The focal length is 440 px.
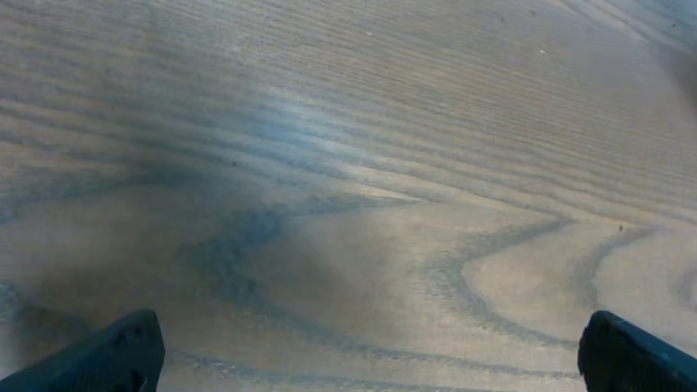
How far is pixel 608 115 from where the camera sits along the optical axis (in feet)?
1.05

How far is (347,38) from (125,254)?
0.15 m

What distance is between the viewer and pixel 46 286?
5.98 inches

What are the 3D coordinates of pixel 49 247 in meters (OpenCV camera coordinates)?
(-0.103, 0.018, 0.155)

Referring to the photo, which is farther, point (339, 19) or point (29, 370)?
point (339, 19)

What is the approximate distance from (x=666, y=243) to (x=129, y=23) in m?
0.35

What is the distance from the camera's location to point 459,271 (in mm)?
222

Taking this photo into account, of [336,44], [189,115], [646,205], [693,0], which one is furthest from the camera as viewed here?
[693,0]

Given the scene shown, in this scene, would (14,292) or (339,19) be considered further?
(339,19)

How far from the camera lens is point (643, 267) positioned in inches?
11.12

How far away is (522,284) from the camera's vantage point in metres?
0.24

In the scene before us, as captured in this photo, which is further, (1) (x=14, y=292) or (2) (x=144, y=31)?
(2) (x=144, y=31)

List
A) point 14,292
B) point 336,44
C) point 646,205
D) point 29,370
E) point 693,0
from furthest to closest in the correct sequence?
point 693,0
point 646,205
point 336,44
point 14,292
point 29,370

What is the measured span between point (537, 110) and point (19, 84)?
0.911ft

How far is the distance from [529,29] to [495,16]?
0.106 feet

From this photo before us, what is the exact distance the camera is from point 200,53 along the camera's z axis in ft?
0.66

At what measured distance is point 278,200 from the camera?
19.4cm

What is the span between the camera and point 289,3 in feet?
0.75

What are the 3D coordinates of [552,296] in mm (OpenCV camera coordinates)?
(114, 56, 243)

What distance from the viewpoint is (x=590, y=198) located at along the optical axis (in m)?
0.28

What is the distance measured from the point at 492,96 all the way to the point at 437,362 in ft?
0.54

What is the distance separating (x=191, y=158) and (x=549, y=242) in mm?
201

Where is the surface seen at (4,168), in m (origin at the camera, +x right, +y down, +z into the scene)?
(-0.120, -0.010, 0.157)
